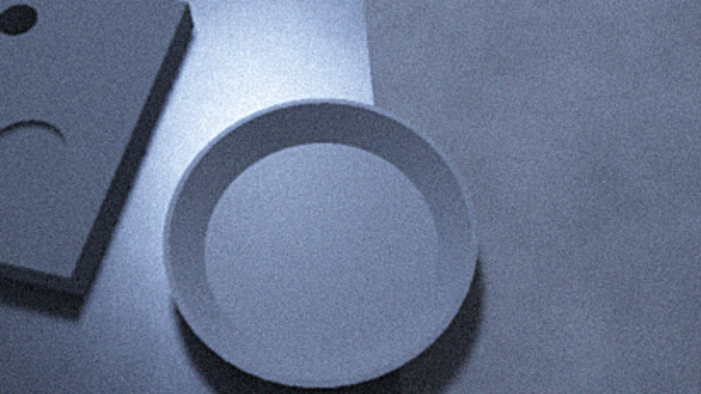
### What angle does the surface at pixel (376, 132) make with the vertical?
37 deg

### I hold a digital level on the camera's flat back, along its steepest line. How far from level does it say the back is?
27 deg

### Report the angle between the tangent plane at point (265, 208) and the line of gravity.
90 deg

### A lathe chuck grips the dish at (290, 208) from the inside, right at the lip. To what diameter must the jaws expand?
6in

